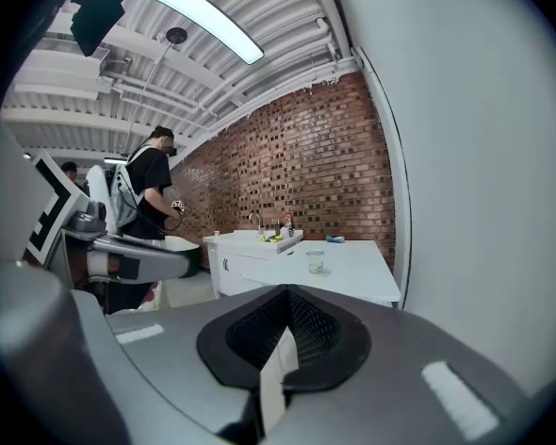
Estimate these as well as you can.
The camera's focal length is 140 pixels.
Find out if the cup at pixel (315, 262) is farther than 0.94 m from the camera
Return a boolean. False
How far are the cup at pixel (315, 262) and the point at (191, 111) from each other (meters)? Use a full sentence. The 3D distance between the cup at pixel (315, 262) and the point at (191, 111) comes to 2.68 m.
What's the range from the camera to the point at (191, 111) (meters)? Use a full sentence. From where the picture was taken, the point at (191, 111) is about 1.70 m away.
What's the depth to the point at (326, 118) (meters)? Use a full sentence. By my estimate, the point at (326, 118) is 1.17 m from the camera.
How much distance separates the camera from the point at (399, 157) (meters)? Use a full sentence. The range from the camera to the point at (399, 157) is 0.61 m.
Which is closer: the point at (220, 230), the point at (250, 176)? Use a full sentence. In the comparison between the point at (220, 230) and the point at (250, 176), the closer to the camera is the point at (250, 176).
In terms of distance from the camera, does the point at (200, 200) exceed the point at (286, 231)? Return a boolean. True
